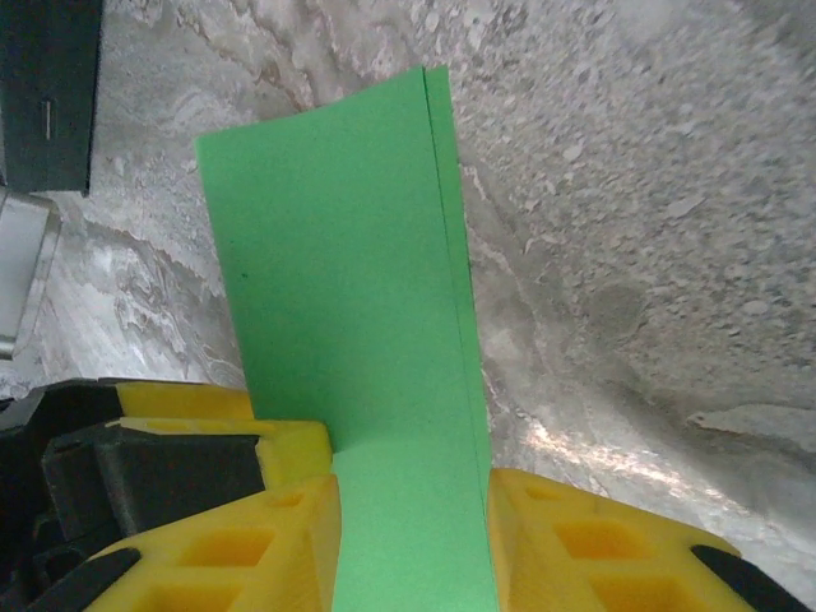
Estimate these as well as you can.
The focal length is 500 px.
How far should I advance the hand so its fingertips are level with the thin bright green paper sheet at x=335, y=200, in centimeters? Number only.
7.2

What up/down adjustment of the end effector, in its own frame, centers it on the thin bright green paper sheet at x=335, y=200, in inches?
1.5 up

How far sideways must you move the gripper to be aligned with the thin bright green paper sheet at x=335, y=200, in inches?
0.9 left

